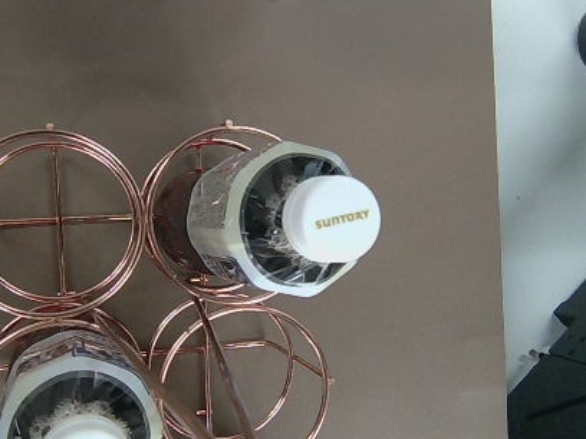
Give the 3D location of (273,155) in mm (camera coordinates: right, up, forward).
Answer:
(-8, 26, 274)

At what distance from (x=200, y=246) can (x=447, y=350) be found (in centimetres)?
24.5

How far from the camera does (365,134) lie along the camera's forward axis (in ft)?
1.524

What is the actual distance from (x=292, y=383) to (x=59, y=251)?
0.177m

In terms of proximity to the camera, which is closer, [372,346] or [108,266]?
[108,266]

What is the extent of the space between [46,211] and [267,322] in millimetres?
160

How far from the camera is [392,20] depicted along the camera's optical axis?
1.543ft

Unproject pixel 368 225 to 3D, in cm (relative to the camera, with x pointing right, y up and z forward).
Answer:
(2.7, -0.2, 24.7)

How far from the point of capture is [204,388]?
432 millimetres

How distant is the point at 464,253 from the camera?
0.487 meters

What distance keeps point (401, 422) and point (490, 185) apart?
0.592 ft

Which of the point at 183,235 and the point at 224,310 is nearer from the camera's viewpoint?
the point at 183,235

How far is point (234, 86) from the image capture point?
0.437m

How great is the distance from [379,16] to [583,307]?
12.64 inches

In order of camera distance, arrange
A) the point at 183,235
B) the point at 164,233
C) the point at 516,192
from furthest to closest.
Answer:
the point at 516,192 > the point at 164,233 > the point at 183,235

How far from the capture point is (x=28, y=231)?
399mm

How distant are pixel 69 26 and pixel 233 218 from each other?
213mm

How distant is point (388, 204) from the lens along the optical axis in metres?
0.470

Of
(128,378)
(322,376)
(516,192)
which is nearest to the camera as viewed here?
(128,378)

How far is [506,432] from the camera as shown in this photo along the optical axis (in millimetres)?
498

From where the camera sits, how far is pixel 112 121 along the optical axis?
1.359 ft

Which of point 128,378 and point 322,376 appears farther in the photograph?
point 322,376

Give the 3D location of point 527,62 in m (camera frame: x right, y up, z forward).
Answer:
(0.207, 0.139, 0.615)
